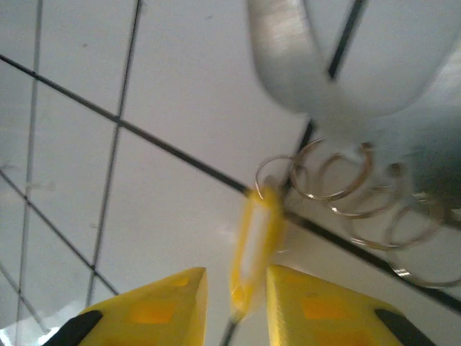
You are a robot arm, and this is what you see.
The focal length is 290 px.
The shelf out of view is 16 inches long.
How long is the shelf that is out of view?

The shelf is 16 inches long.

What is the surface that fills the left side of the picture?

It is a white tiled surface with dark grout lines.

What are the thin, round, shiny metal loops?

Metal key rings

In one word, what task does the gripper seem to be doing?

Grasping

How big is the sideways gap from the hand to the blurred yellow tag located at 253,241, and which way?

right 0.3 inches

